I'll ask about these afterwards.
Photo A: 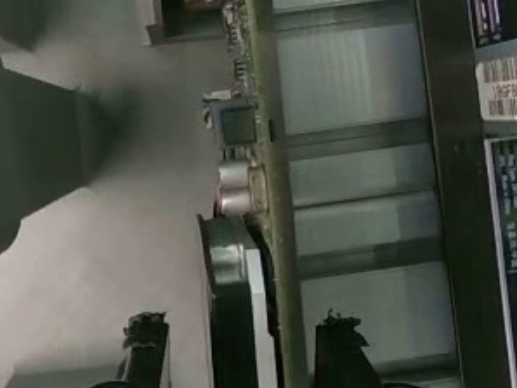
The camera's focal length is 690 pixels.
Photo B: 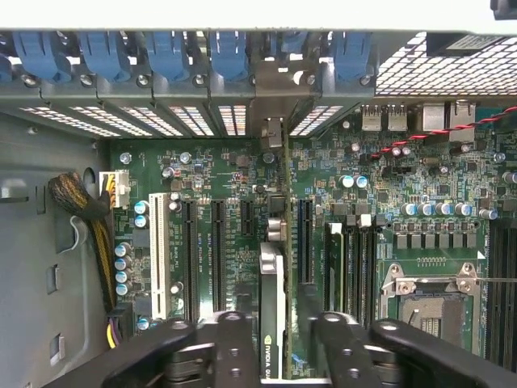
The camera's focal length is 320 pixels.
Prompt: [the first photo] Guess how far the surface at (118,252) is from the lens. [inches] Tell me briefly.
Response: About 8.6 inches from the camera.

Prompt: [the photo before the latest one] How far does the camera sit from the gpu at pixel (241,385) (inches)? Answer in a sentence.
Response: It's about 5.8 inches away.

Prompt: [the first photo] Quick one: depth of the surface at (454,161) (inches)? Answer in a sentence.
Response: Its depth is about 8.4 inches.

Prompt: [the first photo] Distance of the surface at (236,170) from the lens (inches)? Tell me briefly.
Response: About 5.9 inches from the camera.

